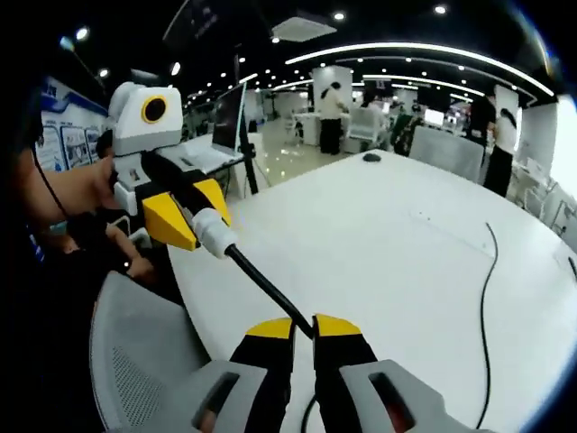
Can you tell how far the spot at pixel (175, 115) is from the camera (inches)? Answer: Approximately 5.5 inches.
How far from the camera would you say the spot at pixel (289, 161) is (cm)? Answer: Approximately 346.3 centimetres.
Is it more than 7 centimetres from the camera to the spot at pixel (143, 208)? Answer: Yes.
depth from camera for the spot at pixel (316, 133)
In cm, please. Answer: Approximately 383.3 centimetres.
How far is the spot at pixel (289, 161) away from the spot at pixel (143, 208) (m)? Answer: Approximately 3.558 metres.
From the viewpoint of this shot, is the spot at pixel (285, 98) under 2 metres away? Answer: No.
